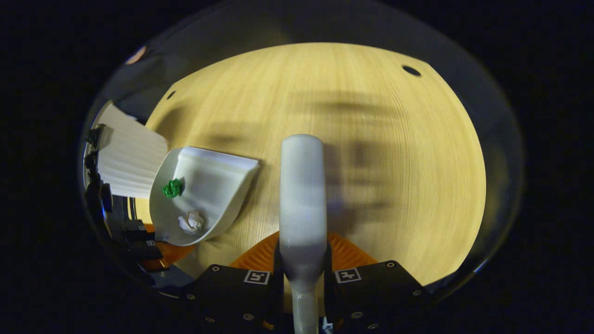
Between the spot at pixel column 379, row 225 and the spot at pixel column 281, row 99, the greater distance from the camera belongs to the spot at pixel column 281, row 99.
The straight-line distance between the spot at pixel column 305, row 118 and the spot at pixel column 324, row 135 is 4 cm.
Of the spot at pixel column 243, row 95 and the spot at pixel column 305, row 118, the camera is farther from the spot at pixel column 243, row 95.
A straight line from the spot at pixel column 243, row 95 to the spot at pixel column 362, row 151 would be 25 cm long.
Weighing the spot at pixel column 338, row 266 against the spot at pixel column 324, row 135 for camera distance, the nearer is the spot at pixel column 338, row 266.
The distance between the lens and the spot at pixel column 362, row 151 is 19 cm.
